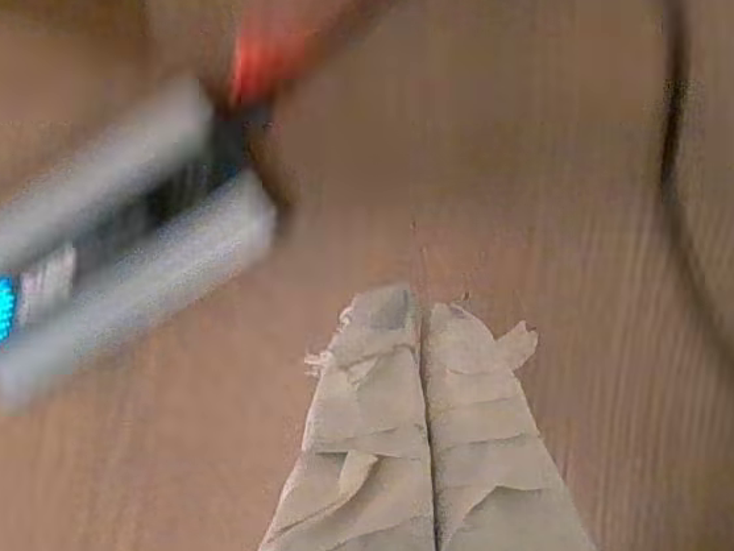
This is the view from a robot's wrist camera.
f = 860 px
How far away does pixel <618, 388> sit from the point where this was shot, in cm? Format: JSON
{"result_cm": 56.7}
Depth reading at pixel <12, 182>, in cm? Format: JSON
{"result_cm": 58.6}
What distance is there between pixel <16, 103> and pixel <12, 182>, in cm? Format: JSON
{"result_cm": 5.3}
Report the depth value at pixel <272, 66>. Measure in cm. Format: JSON
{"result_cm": 56.6}
From this vantage point, how far off is pixel <705, 280>, in cm? Format: JSON
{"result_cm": 55.6}
Camera distance of pixel <16, 103>, in cm? Format: JSON
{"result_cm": 58.0}
